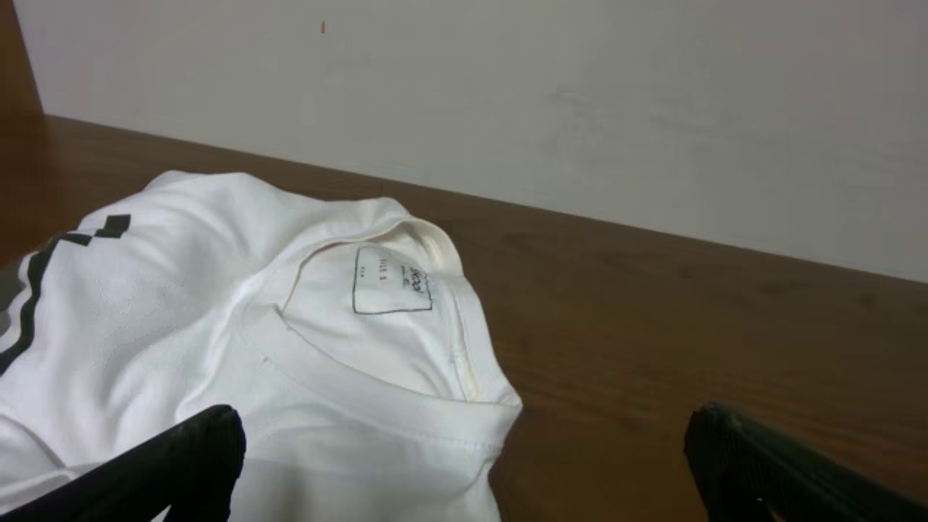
(1) Does the white garment at <276, 303> lie on the left-hand or right-hand side of the gripper?
Options: right | left
Solution: left
(2) Along the tool's pointing axis, how far past the tip is the white garment at <276, 303>?
Options: 26 centimeters | 12 centimeters
Solution: 12 centimeters
